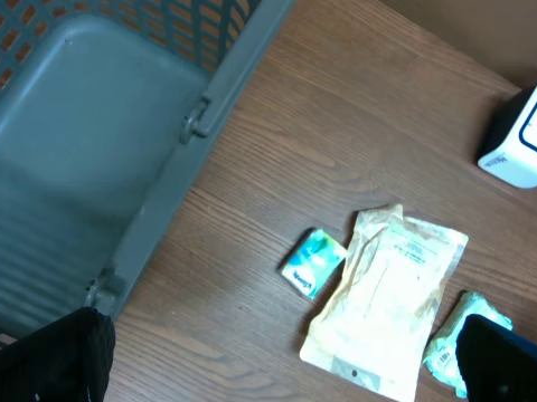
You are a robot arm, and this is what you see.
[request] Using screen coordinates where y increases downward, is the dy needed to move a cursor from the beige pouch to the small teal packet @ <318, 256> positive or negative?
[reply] negative
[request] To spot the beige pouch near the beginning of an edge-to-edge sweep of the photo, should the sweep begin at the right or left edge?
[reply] right
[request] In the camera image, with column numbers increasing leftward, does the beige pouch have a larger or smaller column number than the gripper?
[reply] smaller
